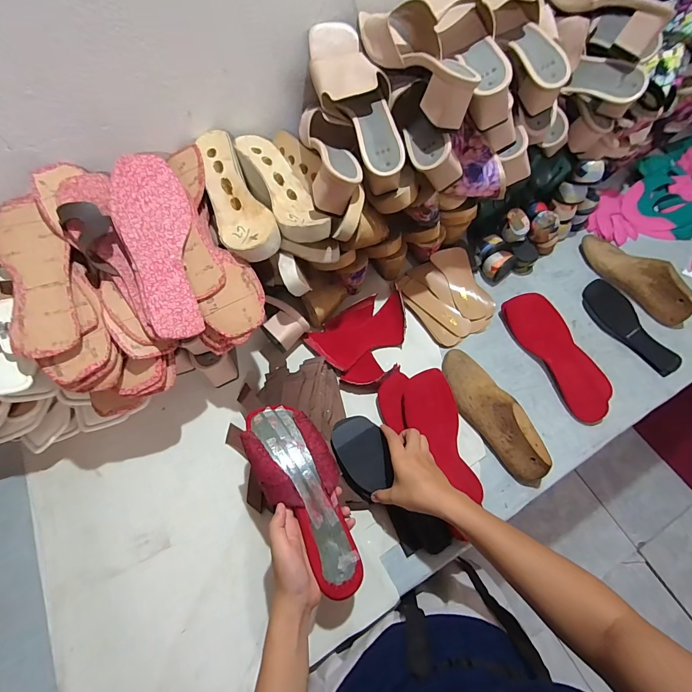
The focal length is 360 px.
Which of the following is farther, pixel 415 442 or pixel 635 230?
pixel 635 230

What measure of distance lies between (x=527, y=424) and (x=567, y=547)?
1.083m

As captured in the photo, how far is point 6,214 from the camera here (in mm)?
510

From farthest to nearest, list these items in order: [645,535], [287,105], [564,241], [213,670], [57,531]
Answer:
1. [645,535]
2. [564,241]
3. [287,105]
4. [57,531]
5. [213,670]

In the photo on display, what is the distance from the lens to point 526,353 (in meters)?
0.633

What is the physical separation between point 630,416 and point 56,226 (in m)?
0.893

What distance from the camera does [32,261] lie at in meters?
0.476

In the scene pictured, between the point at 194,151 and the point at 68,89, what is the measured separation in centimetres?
14.7

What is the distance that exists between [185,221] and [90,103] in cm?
17.9

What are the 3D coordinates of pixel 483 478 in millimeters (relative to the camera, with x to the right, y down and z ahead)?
(212, 206, 524)

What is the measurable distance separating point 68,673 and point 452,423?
0.581m

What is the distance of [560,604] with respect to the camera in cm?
32.1

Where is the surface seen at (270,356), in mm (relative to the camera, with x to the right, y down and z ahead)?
(-130, 22, 645)

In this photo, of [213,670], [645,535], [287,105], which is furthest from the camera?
[645,535]

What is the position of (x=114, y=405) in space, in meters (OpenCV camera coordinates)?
(-0.304, 0.082, 0.493)

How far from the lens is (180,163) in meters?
0.577

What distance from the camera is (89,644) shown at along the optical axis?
442mm

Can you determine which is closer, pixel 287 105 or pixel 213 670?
pixel 213 670

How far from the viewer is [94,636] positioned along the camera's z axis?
44.6 centimetres

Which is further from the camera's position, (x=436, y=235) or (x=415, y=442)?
(x=436, y=235)

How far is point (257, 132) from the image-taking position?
2.020ft

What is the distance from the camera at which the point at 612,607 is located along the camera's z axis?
30.4cm

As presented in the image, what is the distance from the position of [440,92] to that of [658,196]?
679 mm
